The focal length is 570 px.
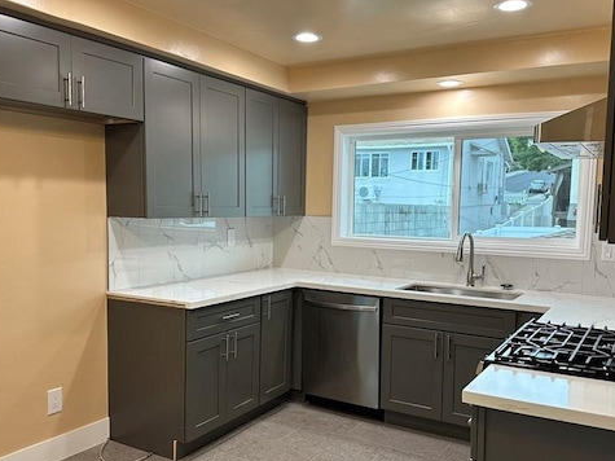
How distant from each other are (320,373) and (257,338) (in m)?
0.60

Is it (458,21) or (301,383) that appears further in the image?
(301,383)

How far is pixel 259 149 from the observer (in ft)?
13.5

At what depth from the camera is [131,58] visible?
10.2 ft

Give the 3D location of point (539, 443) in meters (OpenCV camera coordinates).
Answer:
(0.67, 0.62, 1.61)

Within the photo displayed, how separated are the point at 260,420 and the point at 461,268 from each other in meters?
1.76

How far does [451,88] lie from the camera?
13.2 feet

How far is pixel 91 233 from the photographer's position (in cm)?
329

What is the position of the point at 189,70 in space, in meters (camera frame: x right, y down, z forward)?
(-0.71, -0.97, 3.49)

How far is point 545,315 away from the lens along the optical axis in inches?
113

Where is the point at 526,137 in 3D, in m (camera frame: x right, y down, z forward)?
(1.51, -0.64, 3.94)

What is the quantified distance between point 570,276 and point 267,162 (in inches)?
87.6

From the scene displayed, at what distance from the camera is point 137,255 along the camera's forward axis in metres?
3.58

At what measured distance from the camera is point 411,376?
3613mm

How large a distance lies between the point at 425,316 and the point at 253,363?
114 centimetres

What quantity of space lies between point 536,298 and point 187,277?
7.56ft

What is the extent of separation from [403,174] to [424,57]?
0.99 m

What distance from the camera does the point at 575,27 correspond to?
321cm

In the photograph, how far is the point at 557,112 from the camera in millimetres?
3689

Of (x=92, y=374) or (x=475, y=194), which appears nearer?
(x=92, y=374)

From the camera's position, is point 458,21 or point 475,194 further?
point 475,194
